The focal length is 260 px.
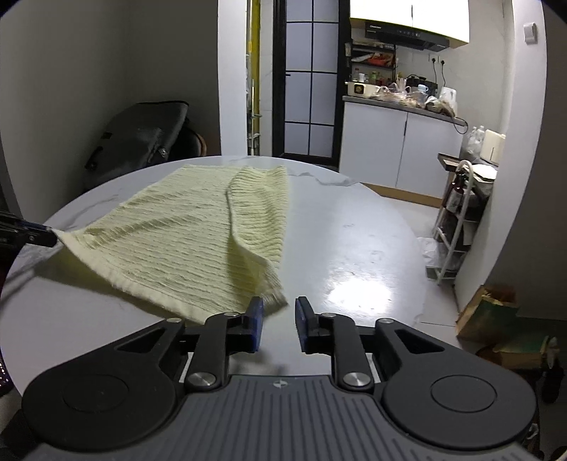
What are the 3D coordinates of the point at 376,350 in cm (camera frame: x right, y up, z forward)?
(3.3, -3.8, 8.2)

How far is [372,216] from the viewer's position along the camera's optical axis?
0.343 m

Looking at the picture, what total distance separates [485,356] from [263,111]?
2675 mm

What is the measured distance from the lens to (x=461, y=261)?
1153 millimetres

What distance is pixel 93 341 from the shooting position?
16.3 cm

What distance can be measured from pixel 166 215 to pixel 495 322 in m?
1.234

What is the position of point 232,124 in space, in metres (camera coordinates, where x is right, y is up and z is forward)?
(-0.198, 0.468, 0.978)

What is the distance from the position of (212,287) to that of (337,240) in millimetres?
145

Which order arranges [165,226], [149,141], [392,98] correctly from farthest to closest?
[392,98], [149,141], [165,226]

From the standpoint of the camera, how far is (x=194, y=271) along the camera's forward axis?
0.779 ft

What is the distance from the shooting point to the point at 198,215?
323 mm

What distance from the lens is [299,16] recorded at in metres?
1.820

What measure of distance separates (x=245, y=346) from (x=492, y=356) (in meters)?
1.296

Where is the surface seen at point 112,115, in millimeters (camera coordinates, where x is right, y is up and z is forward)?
(-707, 522, 839)

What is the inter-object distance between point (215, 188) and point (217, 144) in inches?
24.01

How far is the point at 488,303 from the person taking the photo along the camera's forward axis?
2.596 ft

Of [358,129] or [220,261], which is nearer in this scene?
[220,261]

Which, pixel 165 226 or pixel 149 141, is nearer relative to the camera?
pixel 165 226

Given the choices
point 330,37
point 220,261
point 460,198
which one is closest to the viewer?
point 220,261

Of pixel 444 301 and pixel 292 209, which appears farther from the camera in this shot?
pixel 444 301

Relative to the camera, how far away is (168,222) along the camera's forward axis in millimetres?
306

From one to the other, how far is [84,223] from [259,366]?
1.124 feet

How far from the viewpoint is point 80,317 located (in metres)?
0.180
